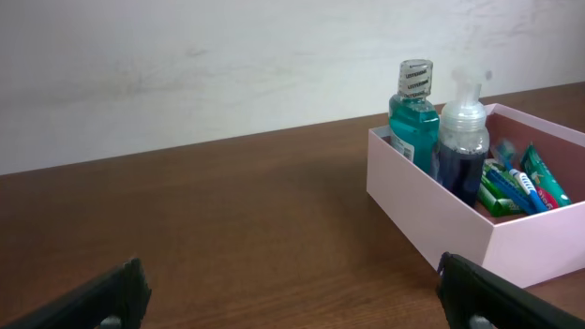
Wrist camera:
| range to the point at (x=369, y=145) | 386 mm. |
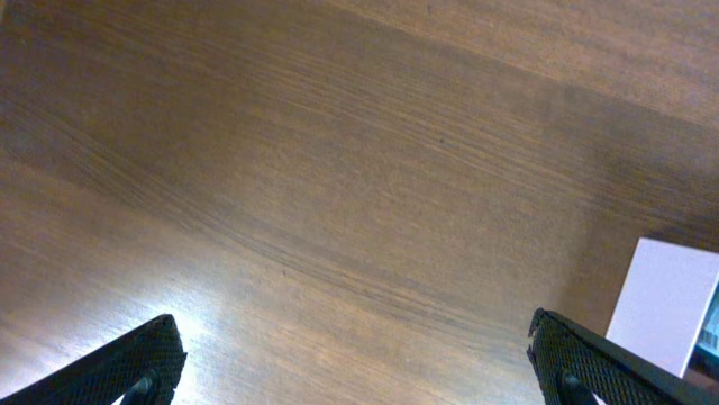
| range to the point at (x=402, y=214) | 373 mm. |
